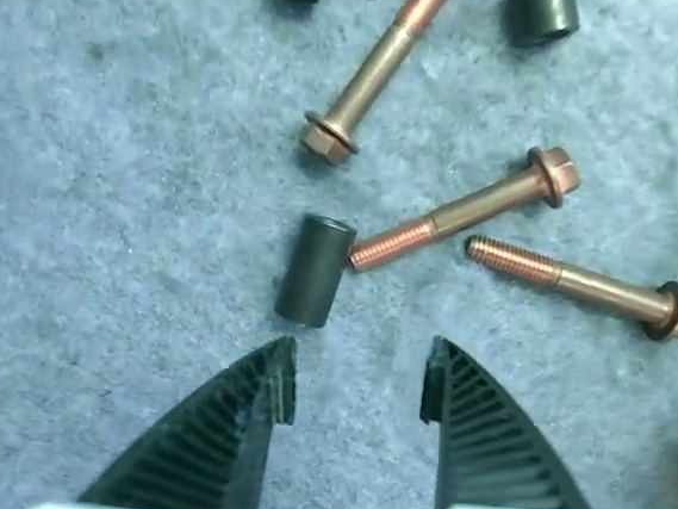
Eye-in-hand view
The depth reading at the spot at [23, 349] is 18.7cm.
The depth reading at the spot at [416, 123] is 17.5cm.
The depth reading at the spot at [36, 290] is 18.4cm.
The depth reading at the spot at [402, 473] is 19.0cm.
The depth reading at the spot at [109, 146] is 17.8cm.
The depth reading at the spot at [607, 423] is 18.5cm.
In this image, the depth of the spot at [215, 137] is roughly 17.7cm.
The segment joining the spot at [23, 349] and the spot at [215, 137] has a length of 9.9cm.
